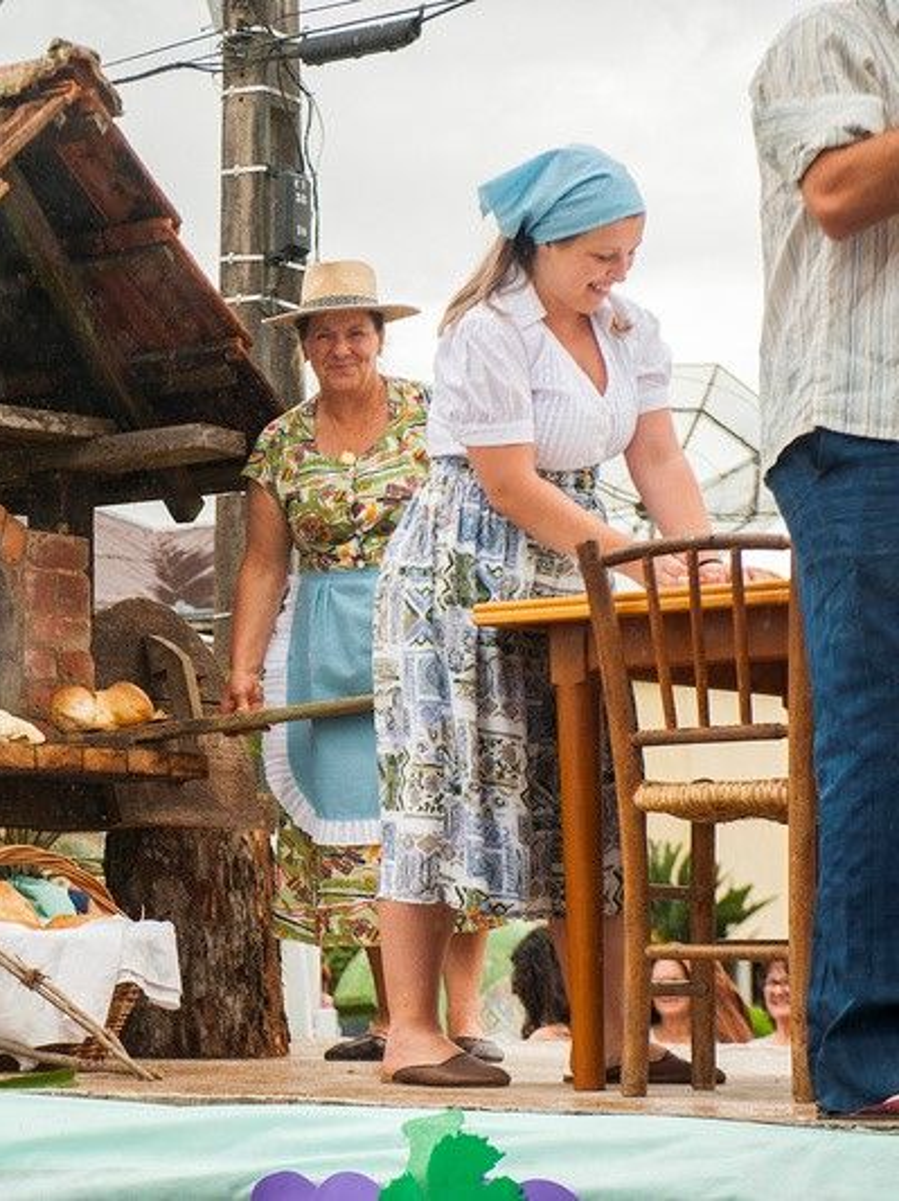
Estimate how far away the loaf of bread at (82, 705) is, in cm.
1210.7
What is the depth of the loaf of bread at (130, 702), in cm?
1233.5
